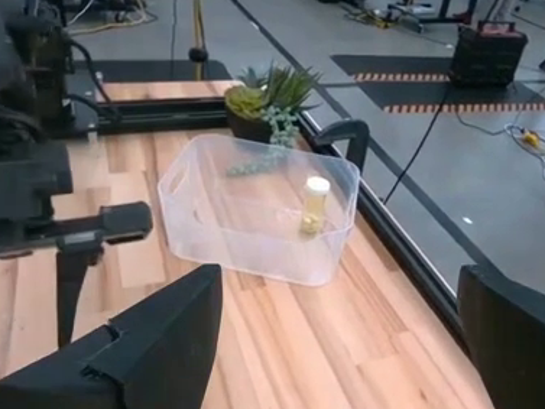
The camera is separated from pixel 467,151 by 255.0 centimeters.
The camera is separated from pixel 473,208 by 209.4 centimeters.
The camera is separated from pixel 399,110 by 288.2 centimeters.
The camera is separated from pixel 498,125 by 286.0 centimeters.
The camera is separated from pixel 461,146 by 257.6 centimeters.
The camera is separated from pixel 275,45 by 360.4 centimeters.
